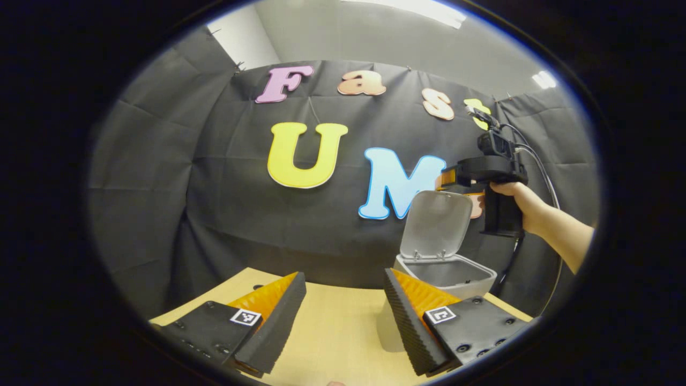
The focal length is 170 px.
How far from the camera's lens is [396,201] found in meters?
0.675

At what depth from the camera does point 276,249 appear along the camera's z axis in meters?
0.707

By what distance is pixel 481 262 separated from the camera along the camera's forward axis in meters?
0.685

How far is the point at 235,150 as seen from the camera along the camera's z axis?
0.700m

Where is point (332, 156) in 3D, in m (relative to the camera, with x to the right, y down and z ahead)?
(-0.045, -0.202, 0.705)

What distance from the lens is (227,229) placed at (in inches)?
27.60

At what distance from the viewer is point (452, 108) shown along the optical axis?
69.7cm

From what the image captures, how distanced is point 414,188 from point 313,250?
522 mm

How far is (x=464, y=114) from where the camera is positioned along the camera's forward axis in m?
0.699

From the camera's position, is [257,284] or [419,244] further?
[257,284]

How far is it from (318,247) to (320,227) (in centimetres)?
10.5

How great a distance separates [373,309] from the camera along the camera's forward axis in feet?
1.802

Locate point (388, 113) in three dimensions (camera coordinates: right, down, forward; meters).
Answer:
(0.216, -0.450, 0.690)

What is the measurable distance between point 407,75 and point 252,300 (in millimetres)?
1146

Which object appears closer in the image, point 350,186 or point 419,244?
point 419,244

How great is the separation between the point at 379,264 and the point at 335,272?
0.205 meters

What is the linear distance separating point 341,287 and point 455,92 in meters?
1.427

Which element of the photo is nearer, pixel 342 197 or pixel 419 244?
pixel 419 244

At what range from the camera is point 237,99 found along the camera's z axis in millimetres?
699

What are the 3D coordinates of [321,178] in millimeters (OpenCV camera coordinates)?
(-87, -97, 705)

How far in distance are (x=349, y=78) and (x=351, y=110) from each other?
0.257 m
